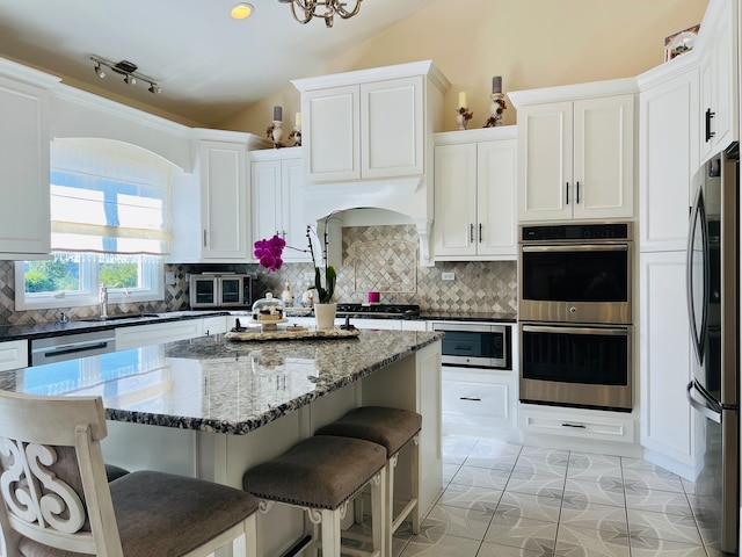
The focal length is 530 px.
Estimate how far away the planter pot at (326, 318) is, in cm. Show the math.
Edge pixels: (325, 303), (325, 331)
Physical span ~ 13.8 cm
Apparent span = 331 - 303 = 28 px
Distance from the camera = focal length * physical span / apparent span = 530 * 13.8 / 28 = 261.2 cm
